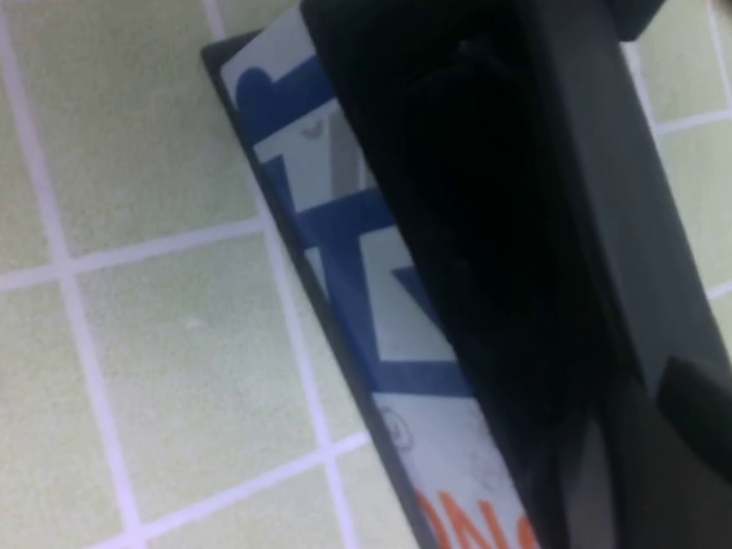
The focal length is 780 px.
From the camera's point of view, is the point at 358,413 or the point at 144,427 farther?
the point at 358,413

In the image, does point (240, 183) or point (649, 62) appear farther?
point (649, 62)

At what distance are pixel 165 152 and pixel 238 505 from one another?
7.1 centimetres

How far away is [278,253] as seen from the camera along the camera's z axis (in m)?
0.16

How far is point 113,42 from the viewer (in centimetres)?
15.0

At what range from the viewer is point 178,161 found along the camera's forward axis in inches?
6.05

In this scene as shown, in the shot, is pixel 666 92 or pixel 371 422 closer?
pixel 371 422

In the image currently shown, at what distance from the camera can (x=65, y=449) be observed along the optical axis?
5.41 inches

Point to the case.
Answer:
(479, 209)

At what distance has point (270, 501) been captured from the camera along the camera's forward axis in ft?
0.52

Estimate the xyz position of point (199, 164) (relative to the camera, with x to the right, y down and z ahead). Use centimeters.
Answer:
(-3.3, -2.2, 15.6)

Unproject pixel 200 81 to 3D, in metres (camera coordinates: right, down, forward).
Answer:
(-0.033, -0.039, 0.158)

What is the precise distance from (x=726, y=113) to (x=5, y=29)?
0.20 metres

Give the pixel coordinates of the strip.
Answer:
(362, 340)

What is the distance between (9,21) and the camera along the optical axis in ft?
0.46

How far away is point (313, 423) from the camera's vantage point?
165mm

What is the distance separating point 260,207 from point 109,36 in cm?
4.3

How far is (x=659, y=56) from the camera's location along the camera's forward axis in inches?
8.84

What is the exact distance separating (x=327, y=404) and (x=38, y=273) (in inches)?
2.50
